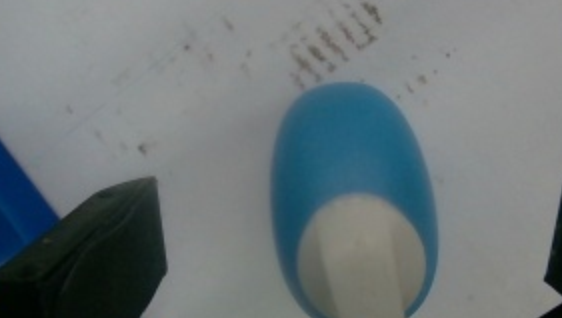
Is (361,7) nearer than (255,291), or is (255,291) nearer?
(361,7)

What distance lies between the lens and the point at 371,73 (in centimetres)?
28.5

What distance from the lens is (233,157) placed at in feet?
0.985

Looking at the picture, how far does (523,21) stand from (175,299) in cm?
30.4

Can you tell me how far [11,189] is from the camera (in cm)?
29.4

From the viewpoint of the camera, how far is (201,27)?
294 mm

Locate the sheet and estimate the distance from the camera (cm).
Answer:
(337, 37), 28.5 cm

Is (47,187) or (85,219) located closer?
(85,219)

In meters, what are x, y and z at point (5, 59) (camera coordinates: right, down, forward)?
(-0.190, -0.069, 0.311)

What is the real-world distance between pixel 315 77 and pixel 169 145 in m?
0.110

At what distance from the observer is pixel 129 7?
298mm

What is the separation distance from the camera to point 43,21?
1.003 ft

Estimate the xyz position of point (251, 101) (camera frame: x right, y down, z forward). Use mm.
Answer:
(-20, -39, 295)

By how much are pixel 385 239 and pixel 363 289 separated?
1.4 cm

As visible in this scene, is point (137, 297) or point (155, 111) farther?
point (155, 111)

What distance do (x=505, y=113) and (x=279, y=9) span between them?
6.48 inches

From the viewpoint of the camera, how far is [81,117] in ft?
1.015

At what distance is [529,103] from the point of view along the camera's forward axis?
0.275 meters

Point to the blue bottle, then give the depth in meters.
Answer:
(351,197), 0.116 meters
